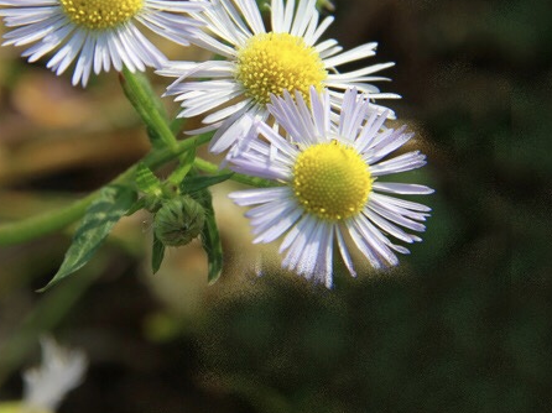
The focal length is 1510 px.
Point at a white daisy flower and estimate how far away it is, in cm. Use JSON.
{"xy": [261, 59], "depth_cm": 11.8}
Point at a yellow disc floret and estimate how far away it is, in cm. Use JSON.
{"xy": [277, 66], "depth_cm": 11.8}
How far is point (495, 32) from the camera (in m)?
0.19
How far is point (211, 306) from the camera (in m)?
0.17
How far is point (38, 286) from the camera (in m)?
0.19
